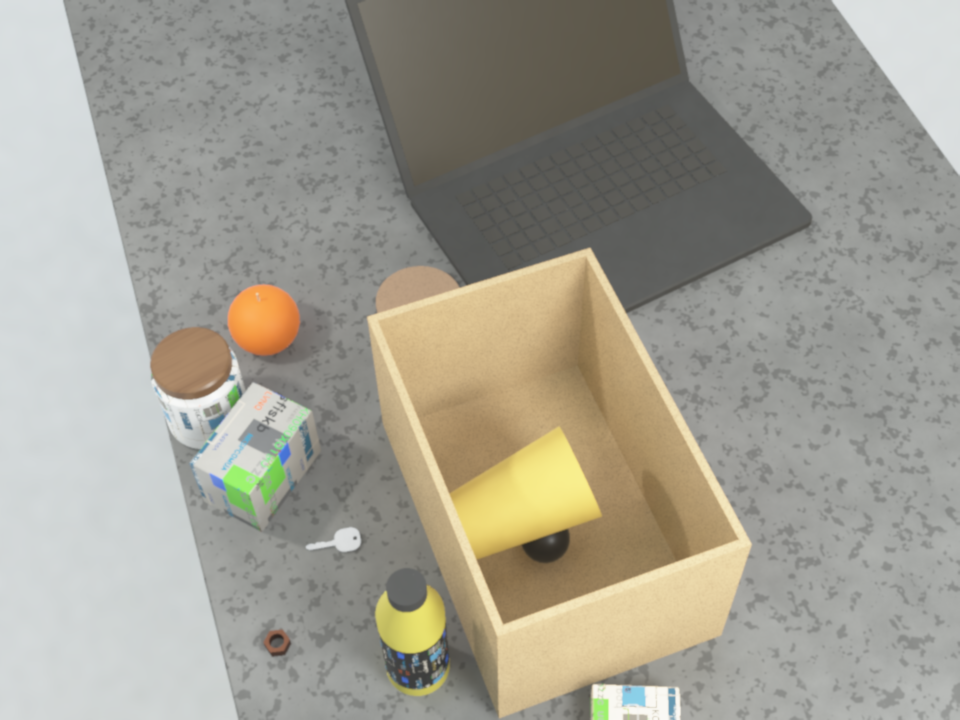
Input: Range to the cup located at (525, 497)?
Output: It's about 108 cm away.
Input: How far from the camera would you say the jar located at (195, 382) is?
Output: The depth is 116 cm.
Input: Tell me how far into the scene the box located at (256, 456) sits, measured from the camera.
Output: Roughly 115 cm.
